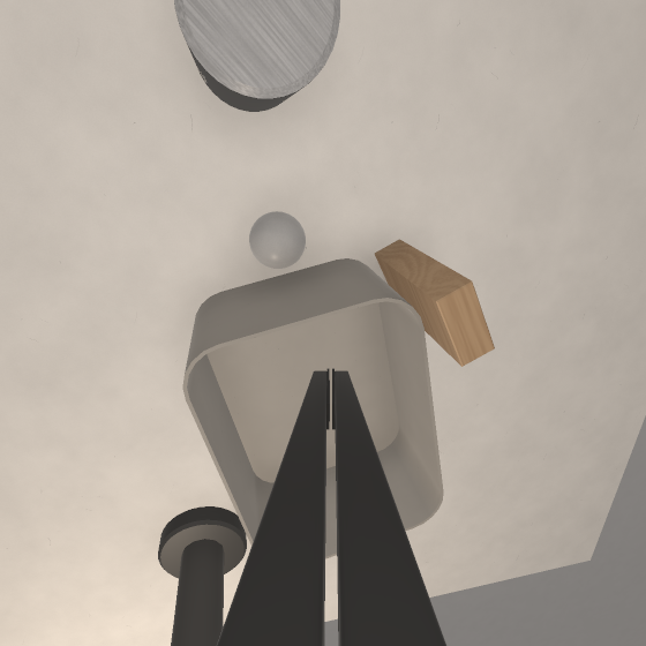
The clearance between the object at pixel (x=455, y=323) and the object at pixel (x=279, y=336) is 7 mm.
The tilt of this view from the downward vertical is 27°.
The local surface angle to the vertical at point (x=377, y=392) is 90°.
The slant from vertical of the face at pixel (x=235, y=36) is 90°.
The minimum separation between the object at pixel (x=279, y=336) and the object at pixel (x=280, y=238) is 13 mm.
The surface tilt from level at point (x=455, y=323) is 0°.
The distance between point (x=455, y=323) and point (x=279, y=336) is 163 mm.
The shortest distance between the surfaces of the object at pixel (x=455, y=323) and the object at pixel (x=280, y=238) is 66 mm.
